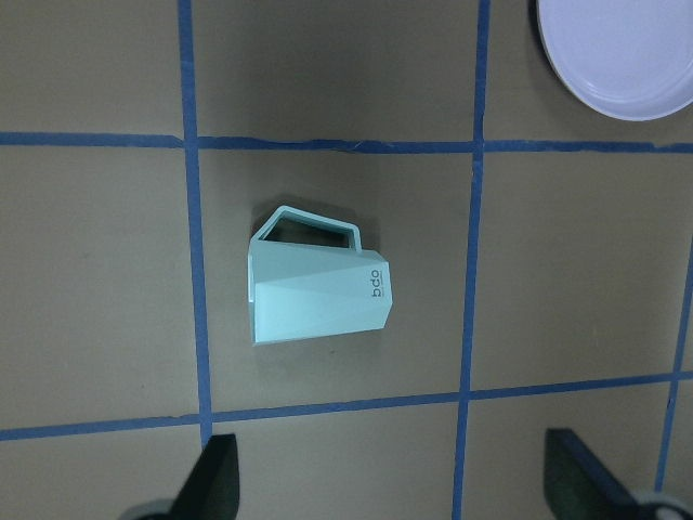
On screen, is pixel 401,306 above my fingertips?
yes

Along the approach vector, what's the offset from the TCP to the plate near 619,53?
around 31cm

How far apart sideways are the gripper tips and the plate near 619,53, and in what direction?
right 22cm

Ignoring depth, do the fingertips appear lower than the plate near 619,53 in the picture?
yes

